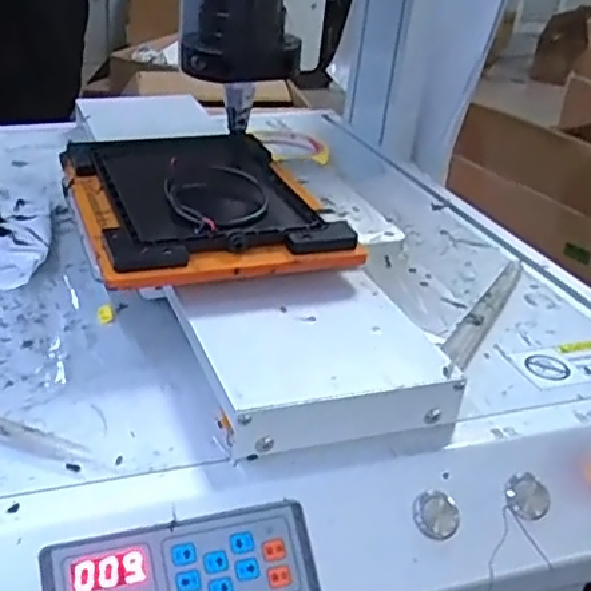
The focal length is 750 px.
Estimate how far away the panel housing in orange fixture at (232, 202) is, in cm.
48.6
